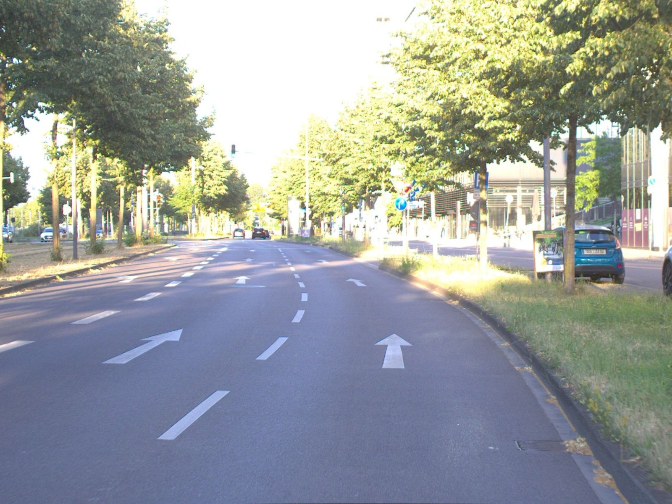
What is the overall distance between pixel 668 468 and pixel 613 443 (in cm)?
150

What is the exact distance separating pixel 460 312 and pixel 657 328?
752 centimetres

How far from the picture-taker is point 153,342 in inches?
713

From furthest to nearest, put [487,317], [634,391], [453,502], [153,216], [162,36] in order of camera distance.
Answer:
[153,216] → [162,36] → [487,317] → [634,391] → [453,502]

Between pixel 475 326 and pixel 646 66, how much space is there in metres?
7.76

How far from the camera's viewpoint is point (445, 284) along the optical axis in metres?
33.7

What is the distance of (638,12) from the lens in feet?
49.6

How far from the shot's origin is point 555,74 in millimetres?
24160

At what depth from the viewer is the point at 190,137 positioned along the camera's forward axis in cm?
6461

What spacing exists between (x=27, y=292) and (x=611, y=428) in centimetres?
2016

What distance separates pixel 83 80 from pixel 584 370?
23344 mm

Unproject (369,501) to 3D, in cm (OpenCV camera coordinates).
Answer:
(19, 142, 827)

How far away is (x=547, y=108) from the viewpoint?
24461 mm

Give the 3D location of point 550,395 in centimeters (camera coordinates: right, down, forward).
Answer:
(201, 134, 1343)

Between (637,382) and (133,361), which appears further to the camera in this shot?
(133,361)

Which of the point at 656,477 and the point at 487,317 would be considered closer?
the point at 656,477

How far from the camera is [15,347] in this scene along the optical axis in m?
17.2

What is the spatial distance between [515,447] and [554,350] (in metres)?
5.55

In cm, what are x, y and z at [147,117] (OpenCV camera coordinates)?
(-591, -418, 4509)

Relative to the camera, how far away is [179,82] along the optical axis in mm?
54231

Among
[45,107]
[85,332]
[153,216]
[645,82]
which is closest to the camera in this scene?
[645,82]

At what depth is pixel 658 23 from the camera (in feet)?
50.5

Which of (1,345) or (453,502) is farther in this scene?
(1,345)
